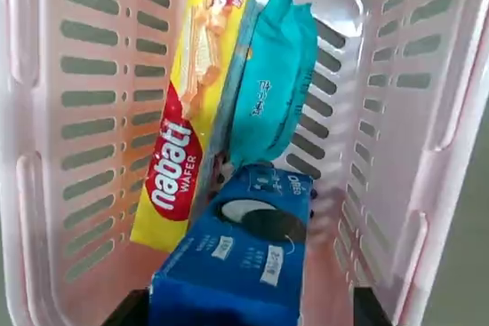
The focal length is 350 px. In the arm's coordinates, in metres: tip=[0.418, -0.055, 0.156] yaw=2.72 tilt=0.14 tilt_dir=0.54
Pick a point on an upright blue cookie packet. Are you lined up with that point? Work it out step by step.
Upright blue cookie packet: at (233, 281)
Spot straight below the gripper: (255, 290)
Error right in the image ~ -0.007 m
Error up in the image ~ 0.015 m
Image right, in the arm's axes = (cos(yaw), sin(yaw)) = (cos(2.72), sin(2.72)) = (-0.912, 0.409)
Image up, in the arm's axes = (-sin(yaw), cos(yaw)) = (-0.409, -0.912)
Move = error right * image right + error up * image up = -0.007 * (-0.912, 0.409) + 0.015 * (-0.409, -0.912) = (0.000, -0.017) m
Target = tip + move = (0.418, -0.055) + (0.000, -0.017) = (0.418, -0.072) m
Distance to move = sqrt(0.000**2 + (-0.017)**2) = 0.017 m
Lined up (within 0.02 m)? 0.017 < 0.02, so yes
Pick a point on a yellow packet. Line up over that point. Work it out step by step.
Yellow packet: at (196, 107)
Spot straight below the gripper: (255, 290)
Error right in the image ~ -0.039 m
Error up in the image ~ 0.080 m
Image right, in the arm's axes = (cos(yaw), sin(yaw)) = (cos(2.72), sin(2.72)) = (-0.912, 0.409)
Image up, in the arm's axes = (-sin(yaw), cos(yaw)) = (-0.409, -0.912)
Move = error right * image right + error up * image up = -0.039 * (-0.912, 0.409) + 0.080 * (-0.409, -0.912) = (0.003, -0.089) m
Target = tip + move = (0.418, -0.055) + (0.003, -0.089) = (0.421, -0.144) m
Distance to move = sqrt(0.003**2 + (-0.089)**2) = 0.089 m
Lined up before moving (within 0.02 m)? 0.089 >= 0.02, so no
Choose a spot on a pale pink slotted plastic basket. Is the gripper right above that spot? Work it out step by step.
Pale pink slotted plastic basket: at (486, 89)
Spot straight below the gripper: (255, 290)
Error right in the image ~ 0.091 m
Error up in the image ~ 0.089 m
Image right, in the arm's axes = (cos(yaw), sin(yaw)) = (cos(2.72), sin(2.72)) = (-0.912, 0.409)
Image up, in the arm's axes = (-sin(yaw), cos(yaw)) = (-0.409, -0.912)
Move = error right * image right + error up * image up = 0.091 * (-0.912, 0.409) + 0.089 * (-0.409, -0.912) = (-0.119, -0.044) m
Target = tip + move = (0.418, -0.055) + (-0.119, -0.044) = (0.299, -0.099) m
Distance to move = sqrt((-0.119)**2 + (-0.044)**2) = 0.127 m
Lined up (within 0.02 m)? 0.127 >= 0.02, so no
